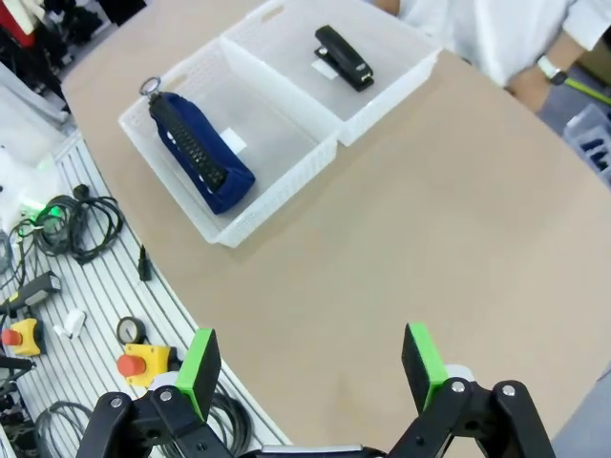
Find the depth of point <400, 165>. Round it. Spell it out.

Forty-six centimetres

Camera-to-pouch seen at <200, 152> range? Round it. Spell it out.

Forty-one centimetres

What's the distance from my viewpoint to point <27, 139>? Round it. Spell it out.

One hundred forty centimetres

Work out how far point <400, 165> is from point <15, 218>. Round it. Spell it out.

Eighty-five centimetres

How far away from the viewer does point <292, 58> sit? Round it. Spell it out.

Fifty-five centimetres

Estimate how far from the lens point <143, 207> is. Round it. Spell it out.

Fifty-one centimetres

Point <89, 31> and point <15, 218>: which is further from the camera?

Point <89, 31>

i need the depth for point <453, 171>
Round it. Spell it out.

Forty-five centimetres

